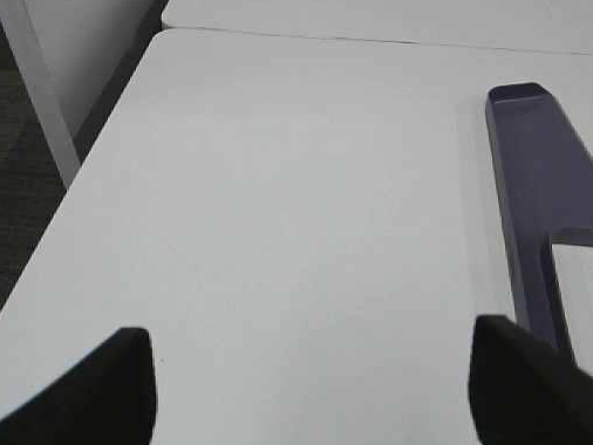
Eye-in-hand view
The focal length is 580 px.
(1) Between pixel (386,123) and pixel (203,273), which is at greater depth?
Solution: pixel (386,123)
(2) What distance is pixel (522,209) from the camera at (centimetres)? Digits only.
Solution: 49.2
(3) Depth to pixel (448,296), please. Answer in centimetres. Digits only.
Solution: 43.6
